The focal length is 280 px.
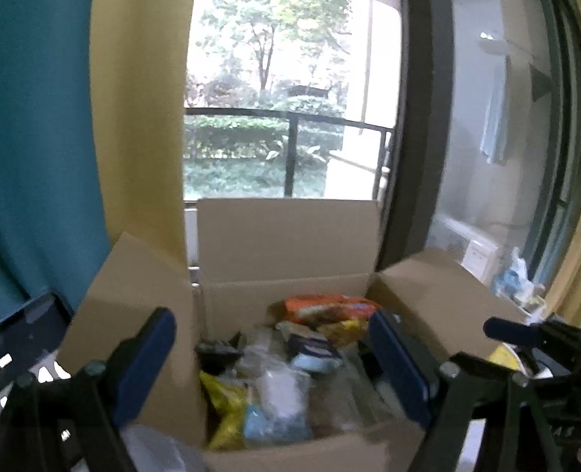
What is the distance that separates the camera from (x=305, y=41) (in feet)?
5.032

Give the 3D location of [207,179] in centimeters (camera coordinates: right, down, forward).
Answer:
(-52.8, -36.4, 168.5)

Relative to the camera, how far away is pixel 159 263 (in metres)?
0.286

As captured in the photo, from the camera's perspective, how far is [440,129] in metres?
0.350

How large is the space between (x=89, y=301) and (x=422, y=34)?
51.8 centimetres

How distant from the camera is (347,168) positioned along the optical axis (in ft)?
6.759

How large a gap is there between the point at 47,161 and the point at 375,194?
2.188 m

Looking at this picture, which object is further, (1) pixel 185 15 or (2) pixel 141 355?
(1) pixel 185 15

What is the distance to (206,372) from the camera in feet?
0.863

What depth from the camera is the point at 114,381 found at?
0.061 m

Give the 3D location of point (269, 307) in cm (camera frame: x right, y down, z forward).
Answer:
(-3.0, 10.2, 38.3)

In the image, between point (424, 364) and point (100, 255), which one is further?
point (100, 255)

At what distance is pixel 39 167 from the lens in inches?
5.35

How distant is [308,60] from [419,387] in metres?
1.979

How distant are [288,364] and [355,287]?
201mm

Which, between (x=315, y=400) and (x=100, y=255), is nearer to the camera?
(x=100, y=255)

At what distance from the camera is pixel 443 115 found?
341 mm

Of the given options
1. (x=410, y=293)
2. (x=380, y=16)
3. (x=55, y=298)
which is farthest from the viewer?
(x=380, y=16)

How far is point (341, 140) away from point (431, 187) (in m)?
1.680

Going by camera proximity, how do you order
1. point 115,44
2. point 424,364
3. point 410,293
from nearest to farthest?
1. point 424,364
2. point 115,44
3. point 410,293

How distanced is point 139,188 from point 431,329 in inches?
14.35

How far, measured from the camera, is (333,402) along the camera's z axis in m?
0.243

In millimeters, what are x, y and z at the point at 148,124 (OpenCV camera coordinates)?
(-124, -100, 207)
